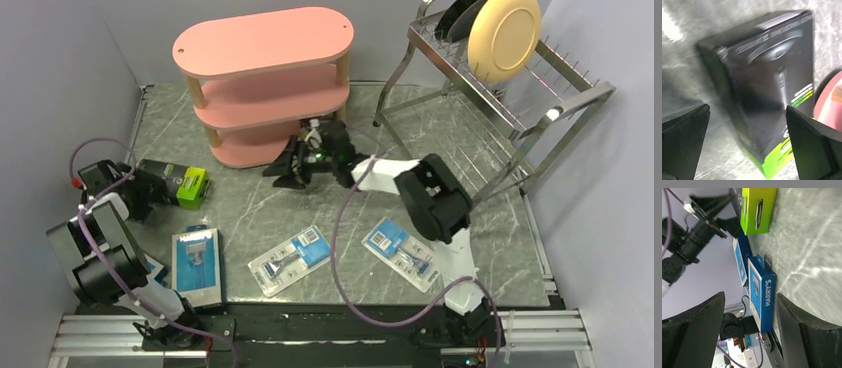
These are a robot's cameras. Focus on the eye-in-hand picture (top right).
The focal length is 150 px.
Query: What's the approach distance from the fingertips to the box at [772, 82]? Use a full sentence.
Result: Ignoring sideways offset, the box at [772, 82] is ahead of the fingertips along the gripper's axis by 0.9 centimetres.
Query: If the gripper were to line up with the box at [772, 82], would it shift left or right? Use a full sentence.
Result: The side of the gripper that the box at [772, 82] is on is the right.
